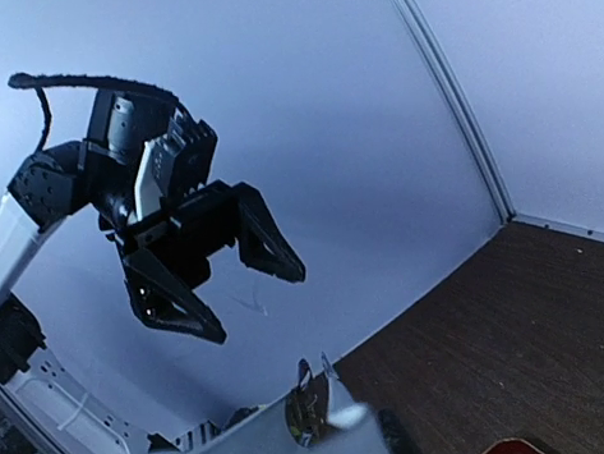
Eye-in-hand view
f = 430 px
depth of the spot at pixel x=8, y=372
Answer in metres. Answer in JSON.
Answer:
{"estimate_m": 0.408}
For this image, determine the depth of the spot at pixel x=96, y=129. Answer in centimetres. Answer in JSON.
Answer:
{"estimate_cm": 33.0}
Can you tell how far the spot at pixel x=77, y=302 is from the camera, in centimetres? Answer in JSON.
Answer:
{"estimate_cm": 65.9}
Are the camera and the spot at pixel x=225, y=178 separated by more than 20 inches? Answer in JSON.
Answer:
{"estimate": true}
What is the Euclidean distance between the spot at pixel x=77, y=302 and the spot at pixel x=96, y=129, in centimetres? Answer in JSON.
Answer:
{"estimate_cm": 44.2}
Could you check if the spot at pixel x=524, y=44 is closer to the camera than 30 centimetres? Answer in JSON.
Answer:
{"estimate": false}
